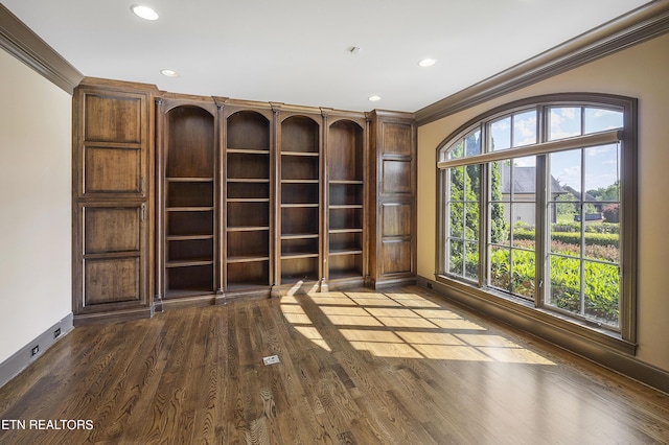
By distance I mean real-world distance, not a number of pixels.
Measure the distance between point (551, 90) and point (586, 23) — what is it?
2.26ft

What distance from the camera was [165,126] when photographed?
4.01 meters

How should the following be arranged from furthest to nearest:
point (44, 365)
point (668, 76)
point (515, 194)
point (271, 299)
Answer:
point (271, 299), point (515, 194), point (44, 365), point (668, 76)

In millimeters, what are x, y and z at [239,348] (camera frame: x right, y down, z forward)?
(-885, 1179, 2977)

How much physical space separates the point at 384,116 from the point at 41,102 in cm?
397

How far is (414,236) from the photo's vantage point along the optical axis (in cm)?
512

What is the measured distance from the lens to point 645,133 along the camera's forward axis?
2.37 m

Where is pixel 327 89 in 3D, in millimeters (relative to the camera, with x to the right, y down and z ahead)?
(-82, -1615, 3854)

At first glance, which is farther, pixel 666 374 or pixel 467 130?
pixel 467 130

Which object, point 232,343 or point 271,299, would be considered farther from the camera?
point 271,299

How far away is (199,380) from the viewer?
7.95 ft

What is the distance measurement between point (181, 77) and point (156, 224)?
173 cm

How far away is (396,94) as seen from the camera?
13.4ft

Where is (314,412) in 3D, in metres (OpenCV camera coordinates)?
(-0.13, 1.23, 2.06)

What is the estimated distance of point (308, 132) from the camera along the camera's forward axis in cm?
496

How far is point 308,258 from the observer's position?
5.07 meters

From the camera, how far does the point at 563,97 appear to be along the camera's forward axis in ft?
9.46

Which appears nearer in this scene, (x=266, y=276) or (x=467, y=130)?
(x=467, y=130)

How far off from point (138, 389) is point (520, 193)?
393 cm

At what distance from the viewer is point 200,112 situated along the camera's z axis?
171 inches

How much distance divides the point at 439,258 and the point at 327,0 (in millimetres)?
3575

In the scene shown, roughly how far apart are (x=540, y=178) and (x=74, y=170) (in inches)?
191

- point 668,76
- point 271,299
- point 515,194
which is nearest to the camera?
point 668,76
